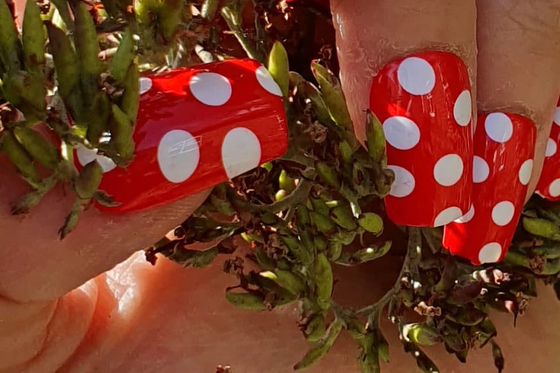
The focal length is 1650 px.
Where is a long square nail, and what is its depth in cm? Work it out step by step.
Position in the image: (196, 132)
Opposite edges: (100, 189), (278, 86)
Apparent span = √((278 - 100)² + (189 - 86)²) = 206 px
Real span ≈ 2.4 cm
Distance from the camera = focal length · real span / apparent span = 1650 · 2.4 / 206 = 19.2 cm
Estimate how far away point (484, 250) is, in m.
0.213
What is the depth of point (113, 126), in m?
0.179
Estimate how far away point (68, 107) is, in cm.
17.8
